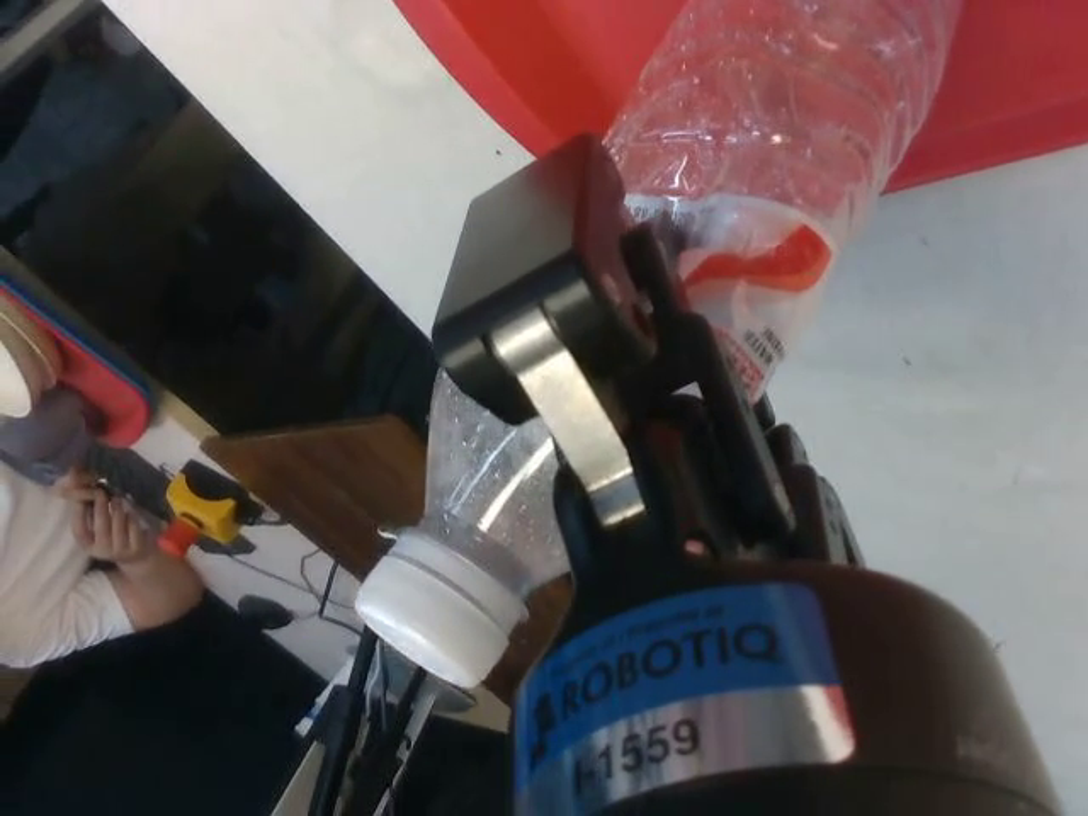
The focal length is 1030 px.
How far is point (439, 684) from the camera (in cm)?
156.3
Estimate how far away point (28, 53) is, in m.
1.28
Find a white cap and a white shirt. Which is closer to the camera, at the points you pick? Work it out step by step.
White cap: pixel (429, 602), depth ~ 29.3 cm
White shirt: pixel (62, 607), depth ~ 173.8 cm
Comparison: 29.3 < 173.8
Answer: white cap
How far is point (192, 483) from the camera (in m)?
1.28
